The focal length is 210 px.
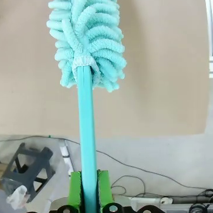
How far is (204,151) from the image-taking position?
57.11 inches

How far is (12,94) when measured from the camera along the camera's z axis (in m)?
0.505

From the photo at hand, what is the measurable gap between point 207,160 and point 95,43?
1615 millimetres

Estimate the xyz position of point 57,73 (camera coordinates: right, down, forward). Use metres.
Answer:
(-0.106, -0.074, 0.456)

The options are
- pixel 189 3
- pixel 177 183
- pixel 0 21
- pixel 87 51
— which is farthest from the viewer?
pixel 177 183

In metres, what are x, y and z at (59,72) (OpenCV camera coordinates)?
(-0.102, -0.075, 0.454)

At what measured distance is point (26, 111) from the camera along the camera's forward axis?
0.521m

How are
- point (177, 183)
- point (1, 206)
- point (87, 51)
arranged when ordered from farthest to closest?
point (1, 206)
point (177, 183)
point (87, 51)

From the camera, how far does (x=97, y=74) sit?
0.146m

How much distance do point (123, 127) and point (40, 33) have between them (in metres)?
0.277

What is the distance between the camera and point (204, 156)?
4.817ft

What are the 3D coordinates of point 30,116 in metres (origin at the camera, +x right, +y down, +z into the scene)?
(-0.194, 0.025, 0.526)

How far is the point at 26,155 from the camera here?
1.828 m

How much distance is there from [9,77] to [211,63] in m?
0.519

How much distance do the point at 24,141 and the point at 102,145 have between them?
0.733 meters

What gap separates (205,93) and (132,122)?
17.3 cm

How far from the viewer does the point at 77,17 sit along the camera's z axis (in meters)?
0.141

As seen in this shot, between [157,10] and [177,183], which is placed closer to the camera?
[157,10]

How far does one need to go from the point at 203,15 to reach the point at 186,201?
1.774 metres

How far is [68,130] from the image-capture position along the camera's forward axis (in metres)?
0.521

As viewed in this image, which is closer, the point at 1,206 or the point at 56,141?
the point at 56,141

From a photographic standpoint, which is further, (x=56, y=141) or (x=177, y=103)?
(x=56, y=141)

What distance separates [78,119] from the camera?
1.647ft
